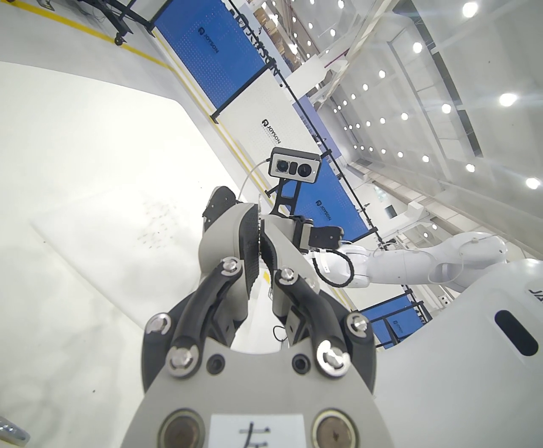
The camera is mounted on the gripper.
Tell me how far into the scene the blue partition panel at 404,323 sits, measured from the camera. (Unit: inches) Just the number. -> 103.3
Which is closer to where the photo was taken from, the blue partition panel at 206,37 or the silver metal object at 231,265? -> silver metal object
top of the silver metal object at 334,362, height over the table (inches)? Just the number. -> 10.0
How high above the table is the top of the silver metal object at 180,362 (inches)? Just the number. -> 8.6
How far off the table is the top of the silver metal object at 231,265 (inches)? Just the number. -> 8.7
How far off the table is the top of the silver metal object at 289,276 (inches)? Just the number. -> 9.5
